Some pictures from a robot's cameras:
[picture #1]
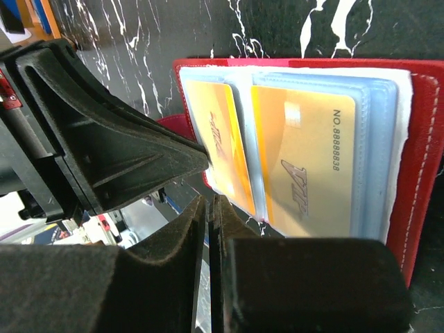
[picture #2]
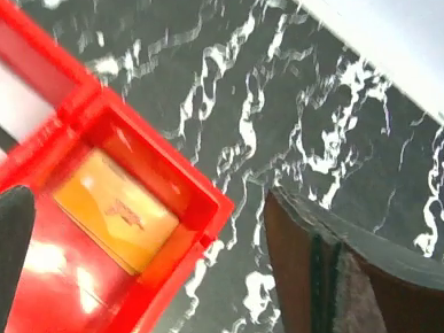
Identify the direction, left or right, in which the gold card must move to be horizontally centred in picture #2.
right
